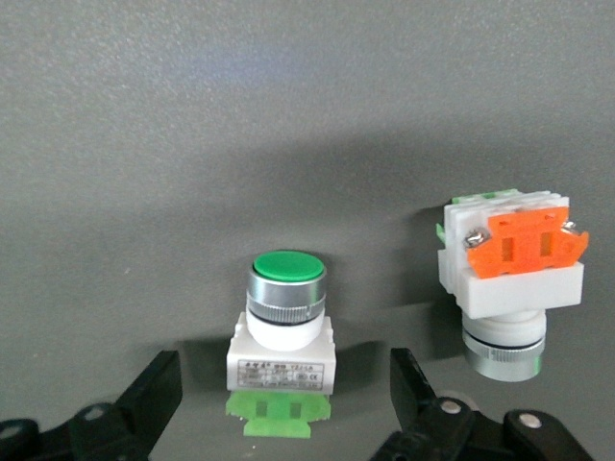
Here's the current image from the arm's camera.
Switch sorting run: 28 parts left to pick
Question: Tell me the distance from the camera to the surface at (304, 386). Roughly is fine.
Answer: 13 cm

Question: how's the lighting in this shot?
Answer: It's fairly dim and soft, with shadows visible around the parts on the grey surface.

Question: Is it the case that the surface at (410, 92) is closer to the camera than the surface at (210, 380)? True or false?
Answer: true

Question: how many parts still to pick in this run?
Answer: 28 parts

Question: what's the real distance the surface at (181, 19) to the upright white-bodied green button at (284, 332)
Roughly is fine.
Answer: 11 cm

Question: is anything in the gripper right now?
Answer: No, the black fingers are open and not holding anything.

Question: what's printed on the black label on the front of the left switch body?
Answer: label isn't black, it's whitish/silver with dark print

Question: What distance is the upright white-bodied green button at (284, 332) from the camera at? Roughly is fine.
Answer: 12 cm

